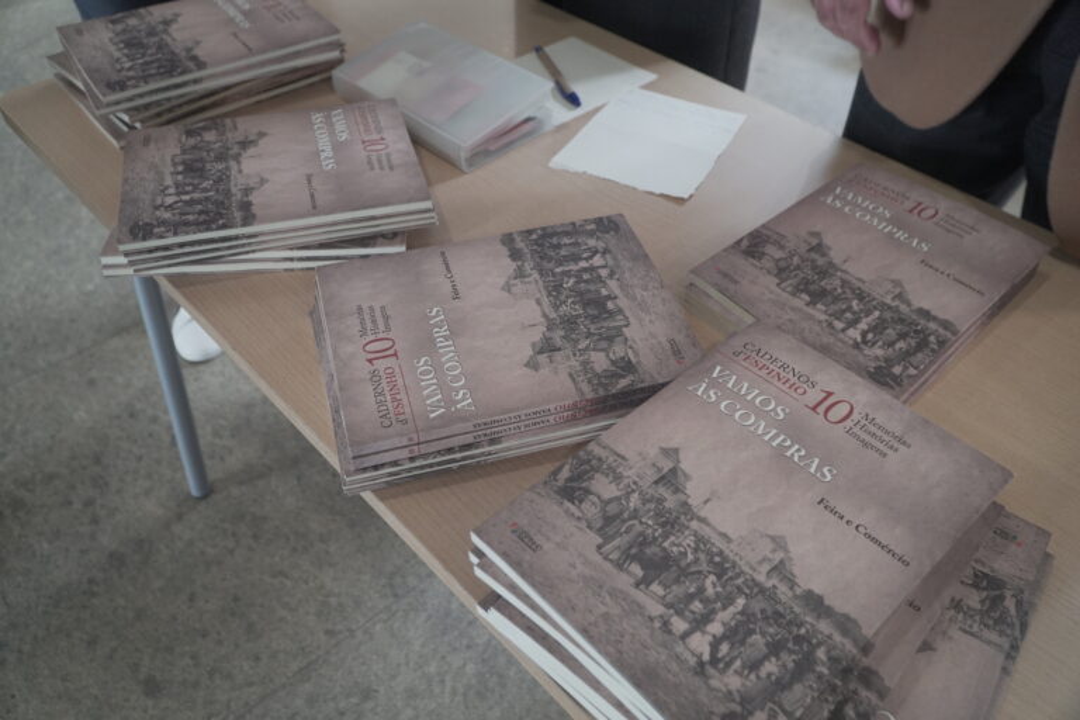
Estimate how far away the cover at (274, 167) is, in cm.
77.5
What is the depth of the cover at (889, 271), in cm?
71.6
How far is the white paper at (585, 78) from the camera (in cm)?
97.5
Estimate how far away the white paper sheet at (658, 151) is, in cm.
88.7
